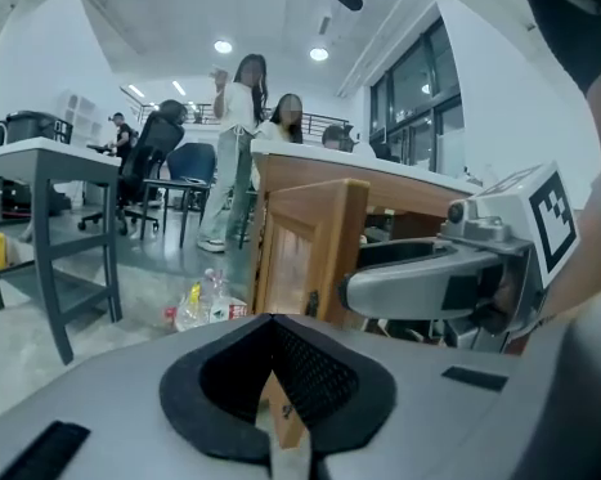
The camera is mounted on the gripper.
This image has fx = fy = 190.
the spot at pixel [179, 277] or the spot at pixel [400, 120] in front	spot at pixel [179, 277]
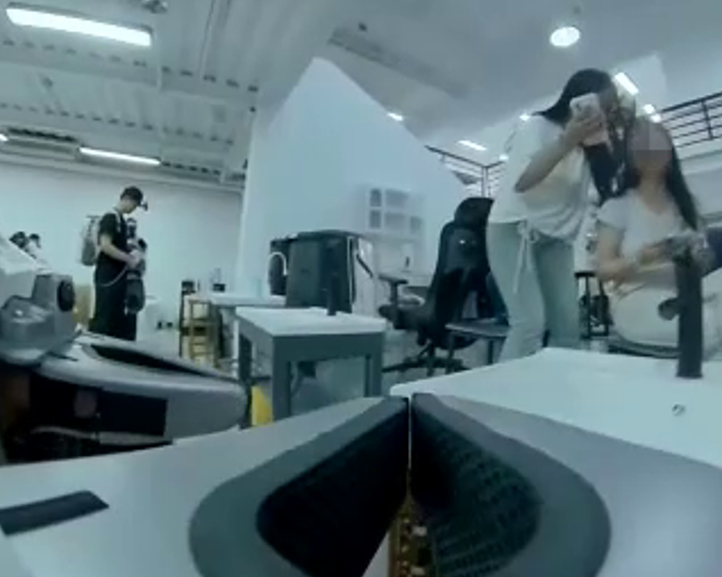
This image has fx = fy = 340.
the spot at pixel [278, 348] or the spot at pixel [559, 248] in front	spot at pixel [278, 348]
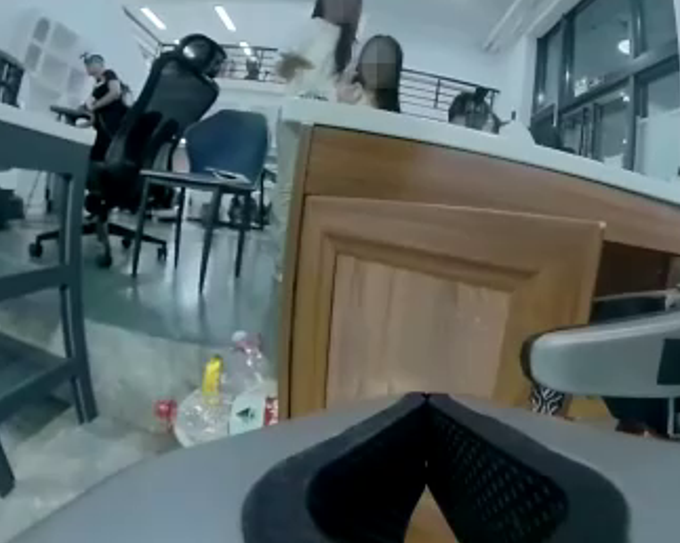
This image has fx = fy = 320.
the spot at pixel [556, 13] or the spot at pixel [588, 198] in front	spot at pixel [588, 198]
